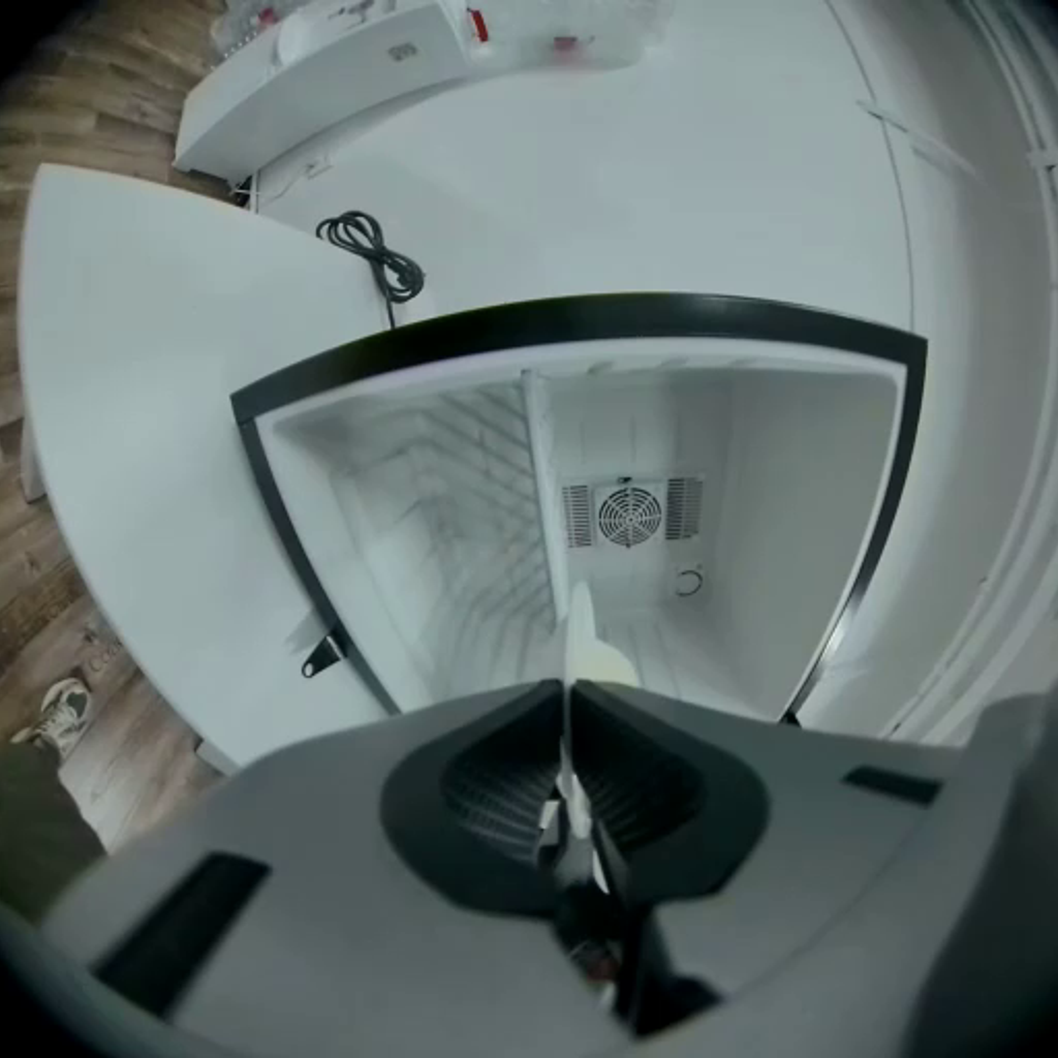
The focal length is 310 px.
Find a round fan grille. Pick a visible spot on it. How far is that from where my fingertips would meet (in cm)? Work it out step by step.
Where the fingertips would meet: pixel (589, 671), depth: about 11.0 cm
Round fan grille: pixel (633, 513), depth: about 38.4 cm
Ahead = object depth - fingertip depth = 38.4 - 11.0 = 27.4 cm
Right of the fingertips: about 7.3 cm
Down from the fingertips: about -7.1 cm
Distance = sqrt(ahead^2 + right^2 + down^2) = sqrt(27.4^2 + 7.3^2 + (-7.1)^2) = 29.2 cm
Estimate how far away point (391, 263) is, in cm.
31.6
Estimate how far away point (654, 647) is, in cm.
40.7
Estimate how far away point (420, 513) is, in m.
0.343
